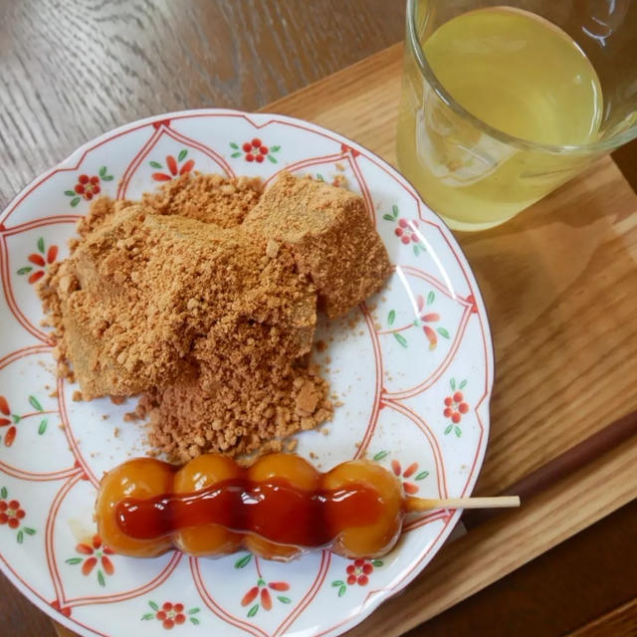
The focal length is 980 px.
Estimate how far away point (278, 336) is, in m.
0.312
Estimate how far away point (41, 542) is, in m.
0.310
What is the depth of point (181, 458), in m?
0.316
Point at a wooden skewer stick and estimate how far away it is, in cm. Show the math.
Location: (460, 503)
Edges: (405, 505), (519, 501)
Apparent size = √((519 - 405)² + (505 - 501)²) = 114 px
Actual size ≈ 3.5 cm
Depth = focal length × actual size / apparent size = 980 × 3.5 / 114 = 30.1 cm
